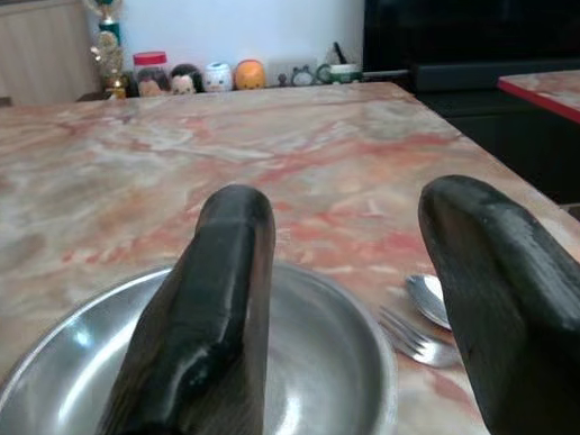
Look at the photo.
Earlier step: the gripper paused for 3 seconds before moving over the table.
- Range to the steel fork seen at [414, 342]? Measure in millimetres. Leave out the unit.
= 273
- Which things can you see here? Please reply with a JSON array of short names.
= ["metal dish", "fork", "spoon", "marbled tabletop", "gripper fingers", "red-lidded jar", "gold trophy-like ornament", "small round figurines", "dark panel"]
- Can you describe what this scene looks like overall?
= A shiny metal dish and some cutlery rest on a table with a pink, cream and grey marbled surface, seen between two dark gripper fingers. Along the far edge stands a row of small ornaments, including a gold trophy-like piece and a red-lidded jar. Behind them are a pale wall and a large dark panel.
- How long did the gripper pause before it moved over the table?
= 3 seconds
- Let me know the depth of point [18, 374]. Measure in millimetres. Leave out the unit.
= 235
